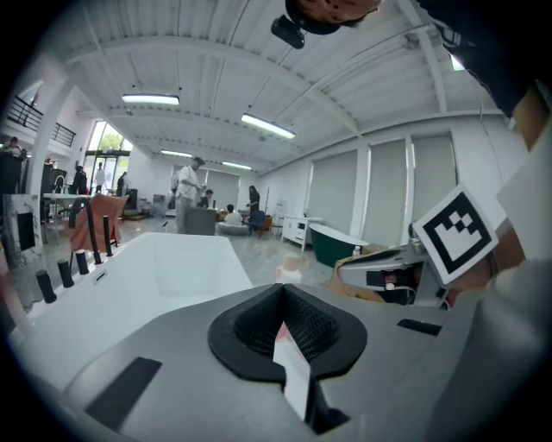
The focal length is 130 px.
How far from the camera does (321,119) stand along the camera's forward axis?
233.2 cm

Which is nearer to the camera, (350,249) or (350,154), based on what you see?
(350,249)

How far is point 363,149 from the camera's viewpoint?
87.69 inches

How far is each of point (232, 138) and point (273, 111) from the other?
1.738 m

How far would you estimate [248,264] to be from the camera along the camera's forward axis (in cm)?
194.0

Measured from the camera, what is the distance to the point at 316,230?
2.300 meters

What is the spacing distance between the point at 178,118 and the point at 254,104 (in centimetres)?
180.1

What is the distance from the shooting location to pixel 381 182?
200.5 centimetres

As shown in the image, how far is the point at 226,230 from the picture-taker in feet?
11.842

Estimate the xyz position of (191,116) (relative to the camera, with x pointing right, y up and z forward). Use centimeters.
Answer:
(-201.3, 239.3, 219.1)

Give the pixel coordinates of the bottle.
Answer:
[290, 271]

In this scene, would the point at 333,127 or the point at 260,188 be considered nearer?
the point at 333,127

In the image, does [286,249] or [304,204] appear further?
[304,204]

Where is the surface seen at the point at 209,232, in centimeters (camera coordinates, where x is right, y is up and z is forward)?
(-120.7, -21.0, 211.0)

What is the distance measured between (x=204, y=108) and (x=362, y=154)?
3444 millimetres

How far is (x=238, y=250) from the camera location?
8.146 ft

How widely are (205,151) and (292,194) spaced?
344.1cm

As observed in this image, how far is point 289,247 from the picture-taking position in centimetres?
305.0
